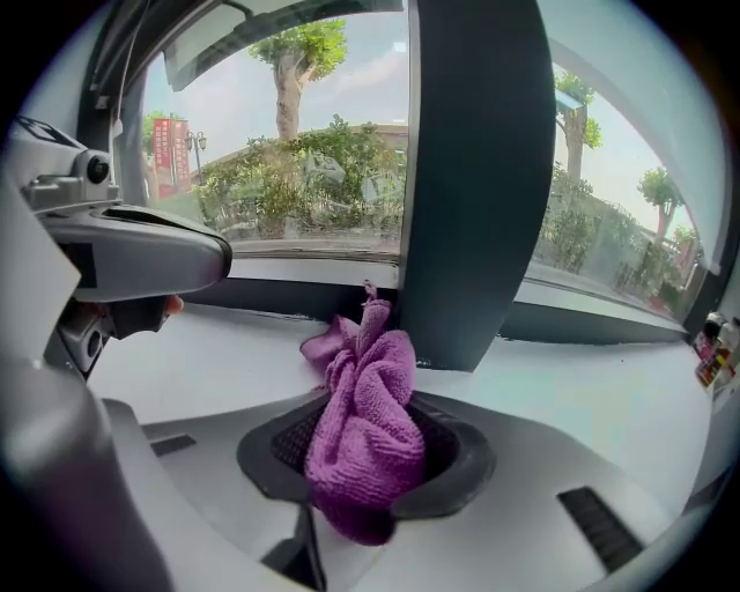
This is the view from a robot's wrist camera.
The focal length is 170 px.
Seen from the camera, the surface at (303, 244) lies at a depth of 24.0 centimetres.
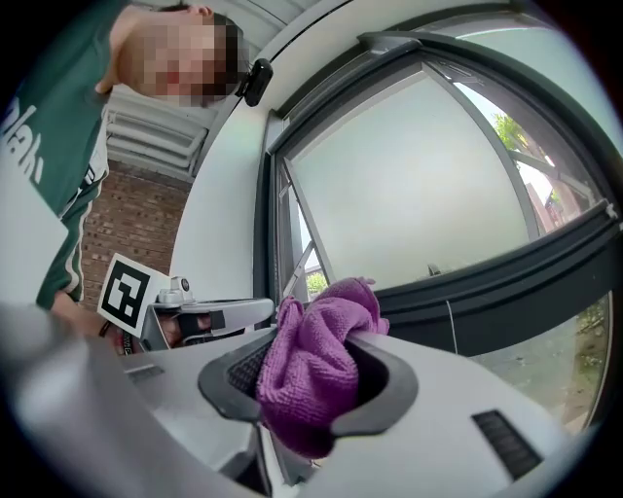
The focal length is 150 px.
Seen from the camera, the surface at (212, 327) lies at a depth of 12.7 centimetres.
